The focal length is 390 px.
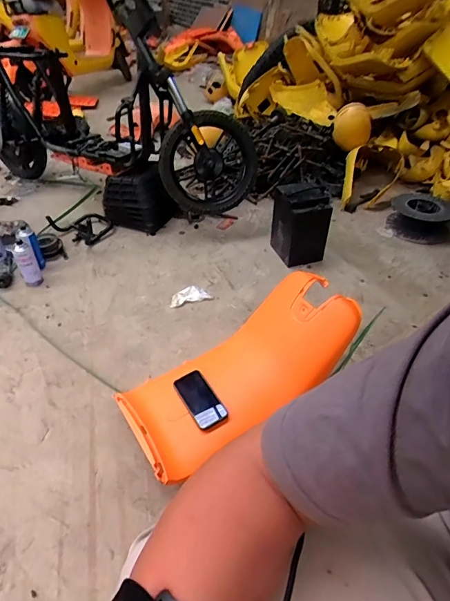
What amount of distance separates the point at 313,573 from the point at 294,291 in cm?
80.4

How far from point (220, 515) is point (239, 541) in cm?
2.2

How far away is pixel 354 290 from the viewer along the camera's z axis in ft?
4.758

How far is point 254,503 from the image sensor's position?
0.306 meters

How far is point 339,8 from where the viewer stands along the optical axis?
1.929m

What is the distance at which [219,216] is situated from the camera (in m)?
1.775

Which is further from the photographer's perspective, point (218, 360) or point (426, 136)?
point (426, 136)

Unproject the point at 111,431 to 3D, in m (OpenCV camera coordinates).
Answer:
(-0.296, 0.342, 1.025)

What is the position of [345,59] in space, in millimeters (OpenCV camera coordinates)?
(587, -1171, 1913)

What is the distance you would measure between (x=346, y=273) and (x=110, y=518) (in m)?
1.122

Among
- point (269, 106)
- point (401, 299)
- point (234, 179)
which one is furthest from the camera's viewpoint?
point (269, 106)

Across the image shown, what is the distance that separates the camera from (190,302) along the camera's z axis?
55.40 inches

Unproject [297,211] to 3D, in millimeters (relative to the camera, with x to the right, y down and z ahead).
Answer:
(253, -312, 1379)

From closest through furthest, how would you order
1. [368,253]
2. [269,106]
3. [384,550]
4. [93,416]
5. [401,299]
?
[384,550] < [93,416] < [401,299] < [368,253] < [269,106]

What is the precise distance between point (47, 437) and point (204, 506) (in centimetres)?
84.7

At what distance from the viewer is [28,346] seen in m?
1.232

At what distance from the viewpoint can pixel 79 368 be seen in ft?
3.861

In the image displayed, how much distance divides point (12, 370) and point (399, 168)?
1.890 meters

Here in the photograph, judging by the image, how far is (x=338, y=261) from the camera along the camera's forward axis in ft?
5.086

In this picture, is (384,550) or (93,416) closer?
(384,550)

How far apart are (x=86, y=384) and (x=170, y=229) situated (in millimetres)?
855

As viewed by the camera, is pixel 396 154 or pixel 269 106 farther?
pixel 269 106

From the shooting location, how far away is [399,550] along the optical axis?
1.232ft
